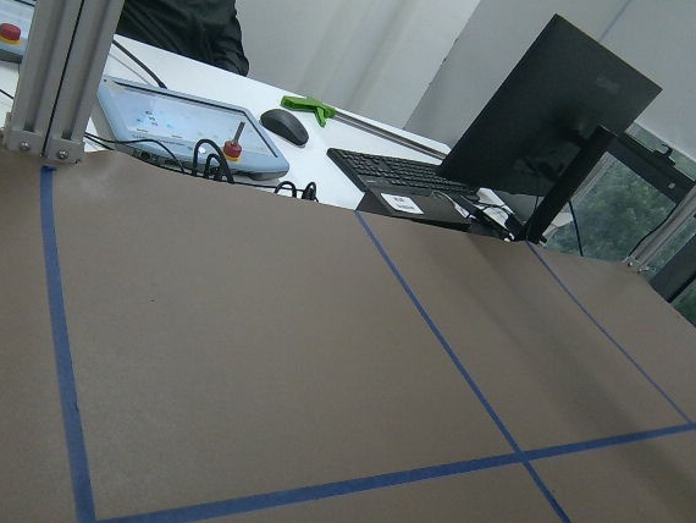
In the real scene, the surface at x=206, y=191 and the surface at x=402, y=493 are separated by 12.9 inches, point to point.
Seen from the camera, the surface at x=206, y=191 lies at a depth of 21.6 inches.
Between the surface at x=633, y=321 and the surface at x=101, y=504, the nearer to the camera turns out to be the surface at x=101, y=504.
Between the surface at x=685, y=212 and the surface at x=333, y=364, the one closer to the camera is the surface at x=333, y=364.
